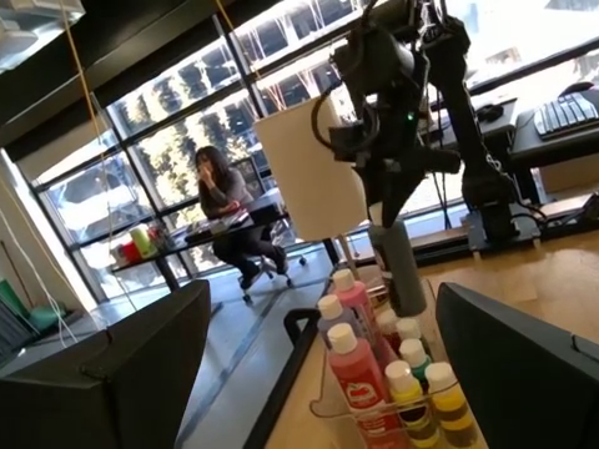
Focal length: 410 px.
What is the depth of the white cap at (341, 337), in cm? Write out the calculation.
Actual size: about 3.2 cm
Opposite edges: (337, 324), (347, 352)
Size in the image = sqrt((347 - 337)^2 + (352 - 324)^2) = 30 px
Depth = focal length * actual size / size in the image = 410 * 3.2 / 30 = 43.7 cm
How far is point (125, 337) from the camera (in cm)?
7.2
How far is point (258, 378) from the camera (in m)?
2.298
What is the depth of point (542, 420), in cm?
6.9
